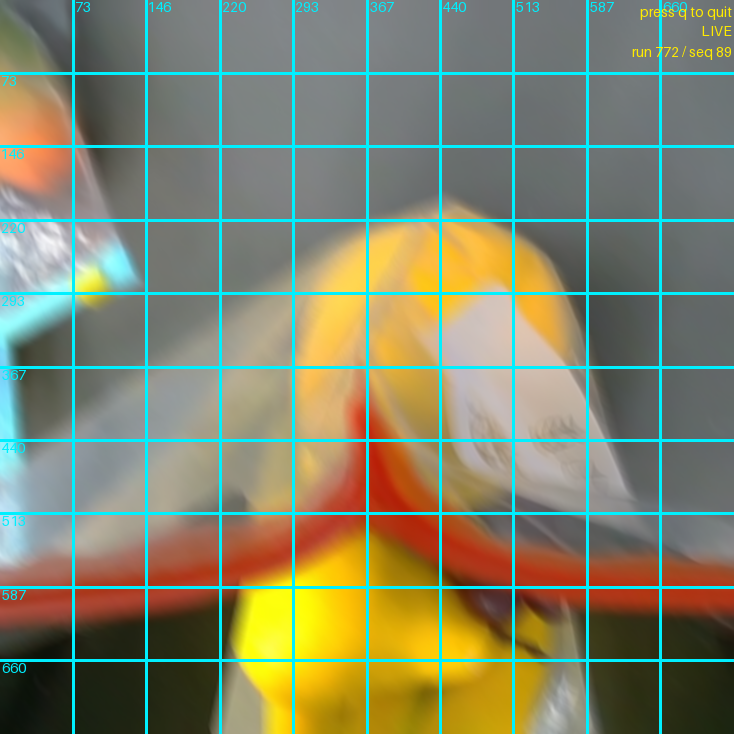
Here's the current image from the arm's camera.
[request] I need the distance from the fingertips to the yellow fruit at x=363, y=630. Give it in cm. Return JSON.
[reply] {"answer_cm": 7.5}
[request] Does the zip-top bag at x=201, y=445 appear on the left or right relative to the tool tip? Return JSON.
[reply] {"answer": "left"}
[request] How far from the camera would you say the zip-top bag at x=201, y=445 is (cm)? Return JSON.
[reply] {"answer_cm": 33.6}
